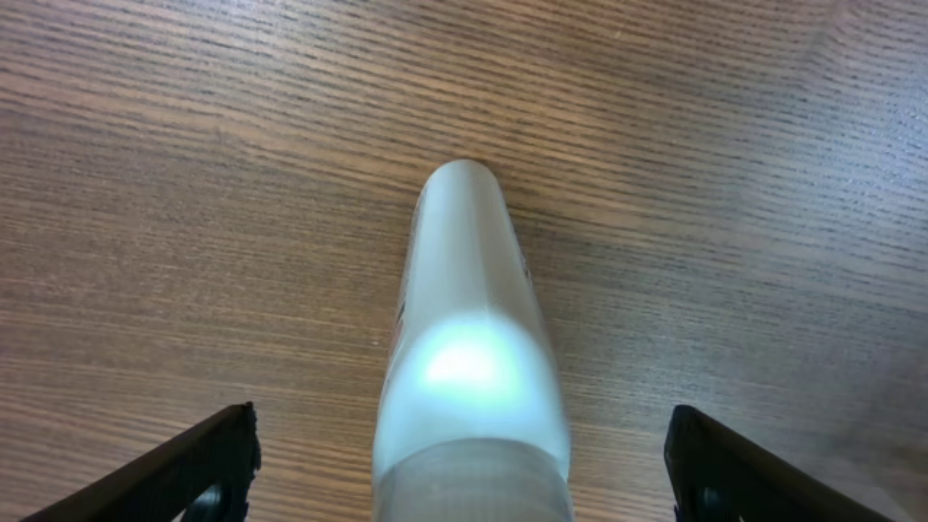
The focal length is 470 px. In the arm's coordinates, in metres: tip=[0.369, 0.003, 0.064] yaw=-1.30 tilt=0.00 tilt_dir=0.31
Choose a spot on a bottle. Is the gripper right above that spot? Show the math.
Bottle: pixel (471, 440)
Spot straight below the gripper: (463, 264)
Offset right in the picture ≈ 0.001 m
Offset up in the picture ≈ 0.023 m, after correcting for the viewing angle (in raw pixels, the point is below the landing spot)
Picture right, in the arm's axes = (cos(yaw), sin(yaw)) = (cos(-1.30), sin(-1.30)) = (0.267, -0.964)
Picture up, in the arm's axes = (-sin(yaw), cos(yaw)) = (0.964, 0.267)
Move = offset right × picture right + offset up × picture up = 0.001 × (0.267, -0.964) + 0.023 × (0.964, 0.267) = (0.022, 0.005) m
Goal = tip + move = (0.369, 0.003) + (0.022, 0.005) = (0.391, 0.008) m
Length of the move = √(0.022² + 0.005²) = 0.023 m
Lined up (within 0.02 m)? 0.023 ≥ 0.02, so no
